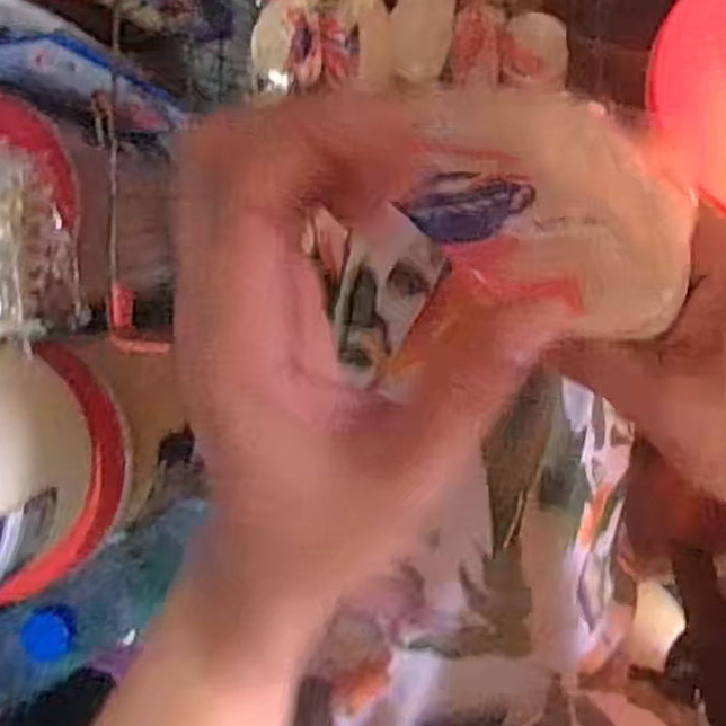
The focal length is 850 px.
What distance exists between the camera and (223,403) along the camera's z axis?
0.187 meters

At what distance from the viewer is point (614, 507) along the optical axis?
390 mm

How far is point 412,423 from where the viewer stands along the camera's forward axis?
0.188 meters

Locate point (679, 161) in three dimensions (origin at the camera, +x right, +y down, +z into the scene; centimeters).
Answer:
(17.7, -11.2, 44.6)

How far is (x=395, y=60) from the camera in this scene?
61.7 centimetres

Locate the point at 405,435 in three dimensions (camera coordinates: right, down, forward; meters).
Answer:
(0.010, 0.015, 0.188)

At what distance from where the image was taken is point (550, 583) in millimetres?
363

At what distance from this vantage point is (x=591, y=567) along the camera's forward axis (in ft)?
1.263

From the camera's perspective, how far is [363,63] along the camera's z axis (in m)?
0.623

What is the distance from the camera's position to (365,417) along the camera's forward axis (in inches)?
7.35

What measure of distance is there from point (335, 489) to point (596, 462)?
0.209 m

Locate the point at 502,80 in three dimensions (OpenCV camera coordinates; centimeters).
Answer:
(10.1, -20.6, 58.6)

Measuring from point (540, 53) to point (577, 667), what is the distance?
15.78 inches

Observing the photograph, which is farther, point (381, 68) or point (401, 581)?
point (381, 68)

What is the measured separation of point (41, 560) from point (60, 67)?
0.314 meters

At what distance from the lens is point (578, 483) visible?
14.05 inches

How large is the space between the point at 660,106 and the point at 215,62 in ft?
1.430

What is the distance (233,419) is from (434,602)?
18.3 cm

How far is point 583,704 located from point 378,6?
0.489 metres

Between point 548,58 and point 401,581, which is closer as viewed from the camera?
point 401,581
